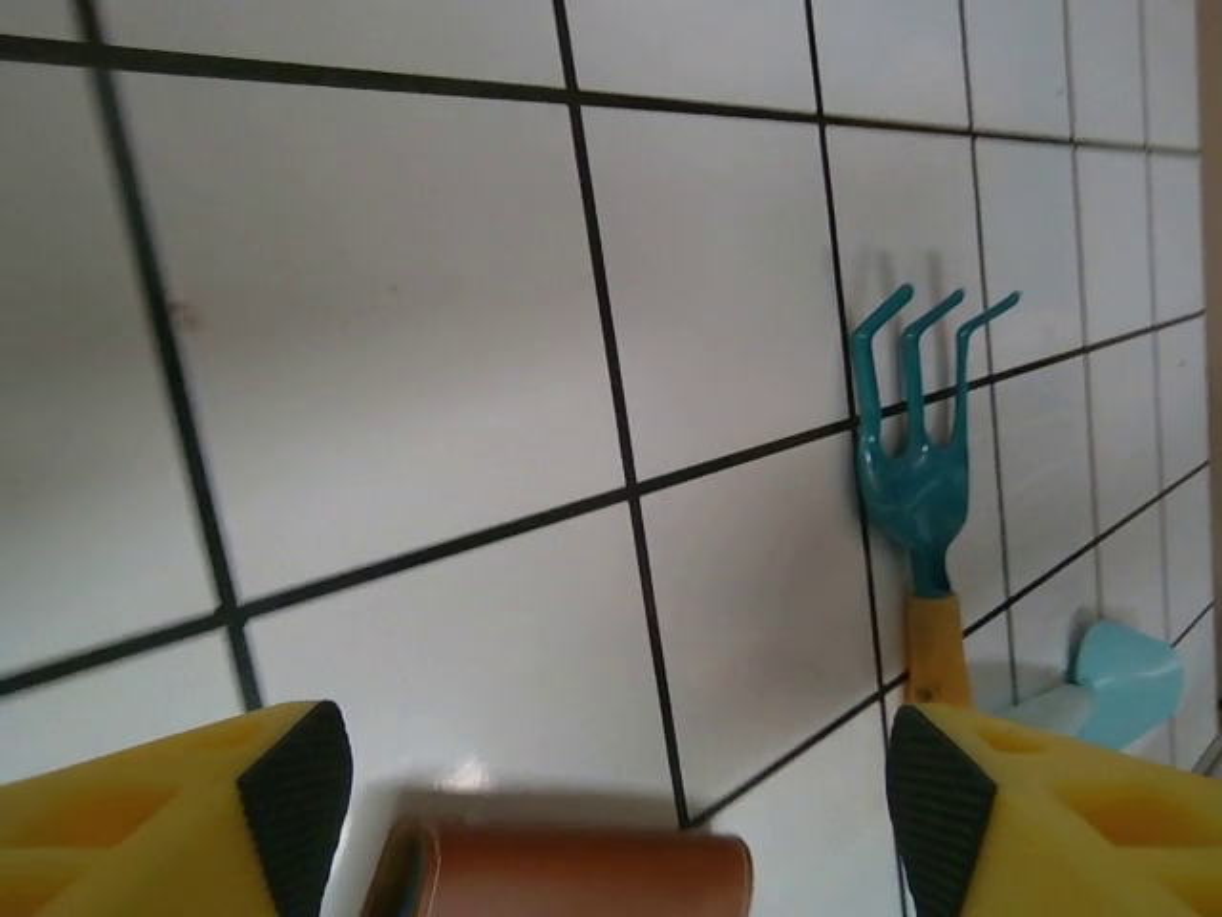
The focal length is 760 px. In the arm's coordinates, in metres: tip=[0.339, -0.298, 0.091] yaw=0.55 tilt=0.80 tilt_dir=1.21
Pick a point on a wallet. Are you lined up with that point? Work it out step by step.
Wallet: pixel (564, 875)
Spot straight below the gripper: (368, 625)
Gap right in the image ≈ 0.038 m
Gap up in the image ≈ -0.060 m
Image right, in the arm's axes = (cos(yaw), sin(yaw)) = (cos(0.55), sin(0.55)) = (0.853, 0.523)
Image up, in the arm's axes = (-sin(yaw), cos(yaw)) = (-0.523, 0.853)
Move = gap right × image right + gap up × image up = 0.038 × (0.853, 0.523) + (-0.060) × (-0.523, 0.853) = (0.064, -0.031) m
Goal = tip + move = (0.339, -0.298) + (0.064, -0.031) = (0.403, -0.329) m
Length of the move = √(0.064² + (-0.031)²) = 0.071 m
Lined up (within 0.02 m)? 0.071 ≥ 0.02, so no
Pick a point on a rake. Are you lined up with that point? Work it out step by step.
Rake: pixel (913, 469)
Spot straight below the gripper: (368, 625)
Gap right in the image ≈ 0.193 m
Gap up in the image ≈ 0.031 m
Image right, in the arm's axes = (cos(yaw), sin(yaw)) = (cos(0.55), sin(0.55)) = (0.853, 0.523)
Image up, in the arm's axes = (-sin(yaw), cos(yaw)) = (-0.523, 0.853)
Move = gap right × image right + gap up × image up = 0.193 × (0.853, 0.523) + 0.031 × (-0.523, 0.853) = (0.148, 0.127) m
Goal = tip + move = (0.339, -0.298) + (0.148, 0.127) = (0.487, -0.171) m
Length of the move = √(0.148² + 0.127²) = 0.195 m
Lined up (within 0.02 m)? 0.195 ≥ 0.02, so no
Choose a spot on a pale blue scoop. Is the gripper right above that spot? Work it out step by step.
Pale blue scoop: pixel (1127, 669)
Spot straight below the gripper: (368, 625)
Gap right in the image ≈ 0.379 m
Gap up in the image ≈ -0.071 m
Image right, in the arm's axes = (cos(yaw), sin(yaw)) = (cos(0.55), sin(0.55)) = (0.853, 0.523)
Image up, in the arm's axes = (-sin(yaw), cos(yaw)) = (-0.523, 0.853)
Move = gap right × image right + gap up × image up = 0.379 × (0.853, 0.523) + (-0.071) × (-0.523, 0.853) = (0.360, 0.138) m
Goal = tip + move = (0.339, -0.298) + (0.360, 0.138) = (0.699, -0.160) m
Length of the move = √(0.360² + 0.138²) = 0.386 m
Lined up (within 0.02 m)? 0.386 ≥ 0.02, so no
